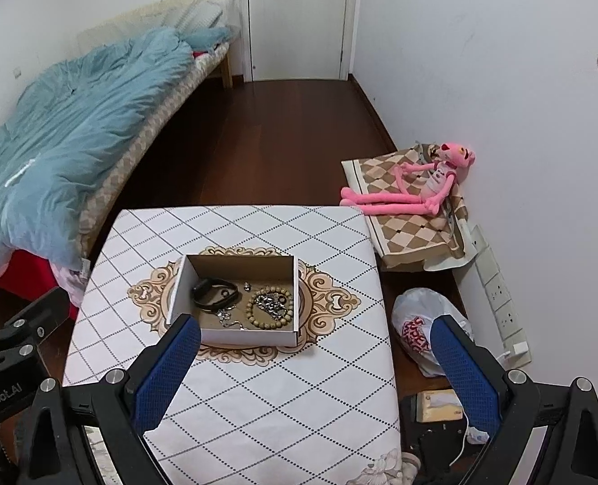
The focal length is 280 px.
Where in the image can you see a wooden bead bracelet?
[272, 308]

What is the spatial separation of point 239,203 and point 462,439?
1.253 metres

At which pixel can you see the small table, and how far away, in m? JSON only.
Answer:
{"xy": [272, 404], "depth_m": 0.341}

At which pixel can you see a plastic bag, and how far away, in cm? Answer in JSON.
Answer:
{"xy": [421, 323], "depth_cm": 68.4}

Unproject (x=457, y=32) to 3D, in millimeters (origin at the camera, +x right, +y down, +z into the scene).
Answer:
(523, -711, 618)

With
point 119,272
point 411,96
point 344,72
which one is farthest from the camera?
point 344,72

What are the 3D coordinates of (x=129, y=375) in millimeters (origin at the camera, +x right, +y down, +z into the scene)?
(-54, 42, 68)

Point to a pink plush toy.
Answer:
(425, 184)

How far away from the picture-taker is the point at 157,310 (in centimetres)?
42.6

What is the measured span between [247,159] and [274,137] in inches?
10.21

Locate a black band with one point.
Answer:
[213,294]

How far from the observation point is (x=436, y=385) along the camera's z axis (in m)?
0.703

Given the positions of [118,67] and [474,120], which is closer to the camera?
[474,120]

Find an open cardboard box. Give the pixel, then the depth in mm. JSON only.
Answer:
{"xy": [180, 287], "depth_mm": 384}

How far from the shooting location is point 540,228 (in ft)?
1.509

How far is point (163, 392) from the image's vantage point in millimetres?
76

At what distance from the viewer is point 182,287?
1.288 feet

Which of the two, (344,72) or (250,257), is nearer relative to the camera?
(250,257)

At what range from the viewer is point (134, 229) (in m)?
0.537

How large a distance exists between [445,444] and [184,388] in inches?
28.95

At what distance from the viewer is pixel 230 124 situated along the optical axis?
1.671 metres

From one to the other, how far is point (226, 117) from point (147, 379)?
195.3 centimetres

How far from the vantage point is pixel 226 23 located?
1579 millimetres
